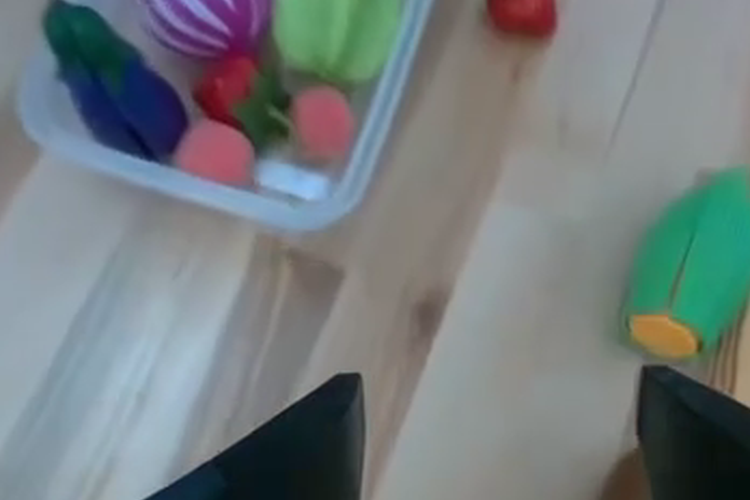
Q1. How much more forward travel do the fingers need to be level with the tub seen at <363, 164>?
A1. Approximately 148 millimeters

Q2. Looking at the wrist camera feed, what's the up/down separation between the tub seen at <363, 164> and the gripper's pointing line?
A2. 9 millimeters up

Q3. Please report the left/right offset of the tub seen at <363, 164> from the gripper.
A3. 36 millimeters to the left

